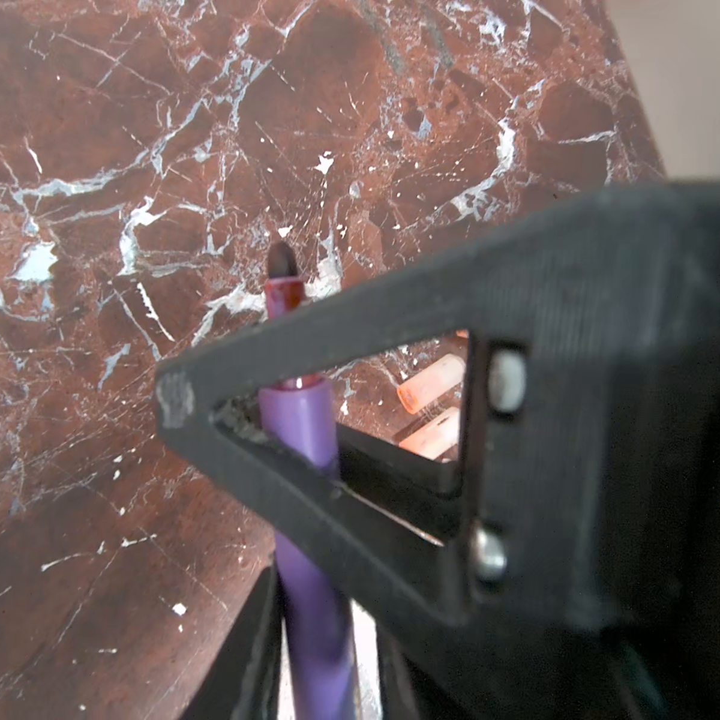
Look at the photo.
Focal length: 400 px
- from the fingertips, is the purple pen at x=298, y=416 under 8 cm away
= yes
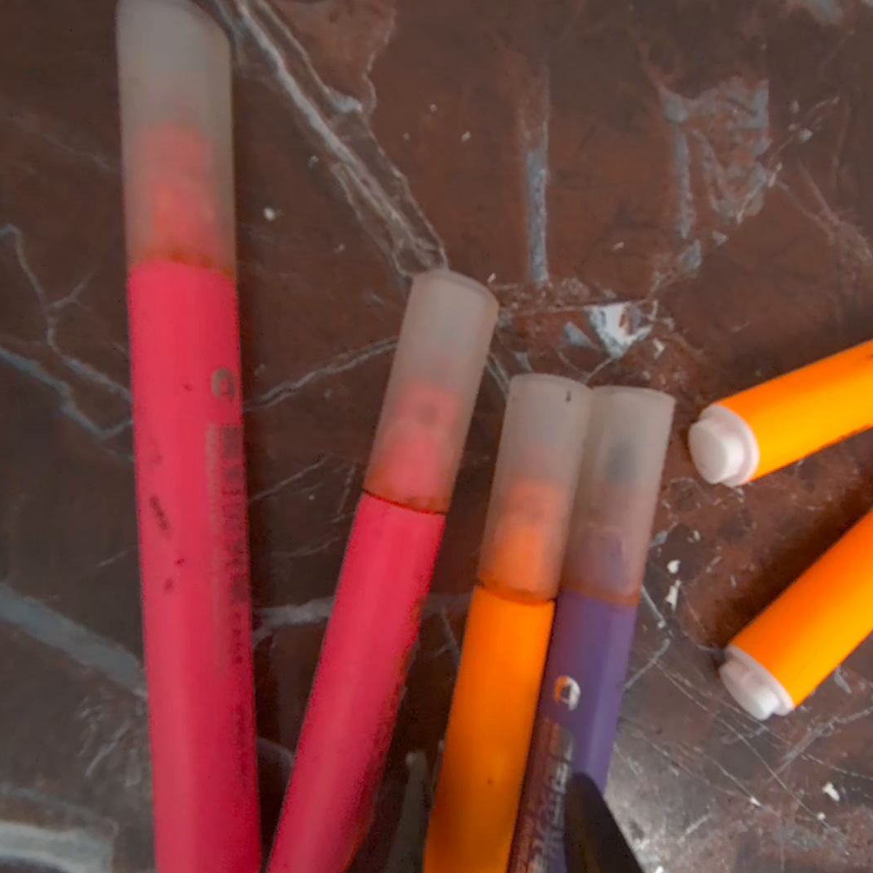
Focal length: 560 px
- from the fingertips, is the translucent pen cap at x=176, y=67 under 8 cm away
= no
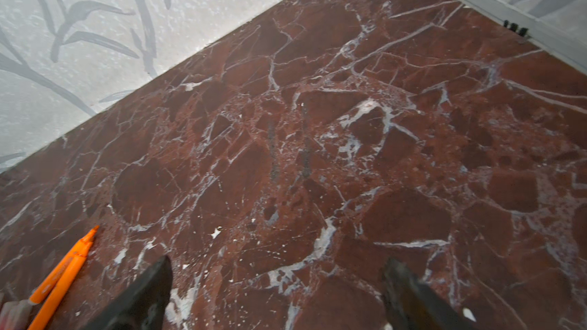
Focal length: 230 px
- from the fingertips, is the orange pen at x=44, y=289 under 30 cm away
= no
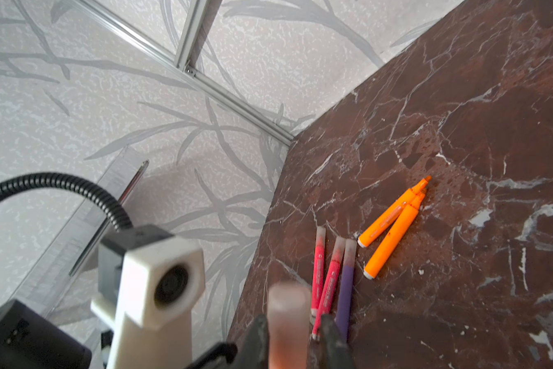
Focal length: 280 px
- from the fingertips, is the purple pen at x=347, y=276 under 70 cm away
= yes
